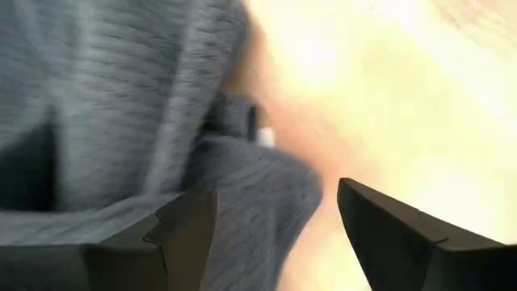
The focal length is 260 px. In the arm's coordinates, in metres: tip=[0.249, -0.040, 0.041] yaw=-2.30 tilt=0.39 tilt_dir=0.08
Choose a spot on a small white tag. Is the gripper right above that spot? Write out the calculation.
Small white tag: at (265, 137)
Where the gripper would land: (296, 173)
Error right in the picture ≈ -0.019 m
Error up in the picture ≈ 0.019 m
Picture right, in the arm's axes = (cos(yaw), sin(yaw)) = (cos(-2.30), sin(-2.30)) = (-0.666, -0.746)
Picture up, in the arm's axes = (-sin(yaw), cos(yaw)) = (0.746, -0.666)
Move = error right × picture right + error up × picture up = -0.019 × (-0.666, -0.746) + 0.019 × (0.746, -0.666) = (0.027, 0.002) m
New position = tip + move = (0.249, -0.040) + (0.027, 0.002) = (0.276, -0.038) m
Distance to move = √(0.027² + 0.002²) = 0.027 m
Lined up (within 0.02 m)? 0.027 ≥ 0.02, so no
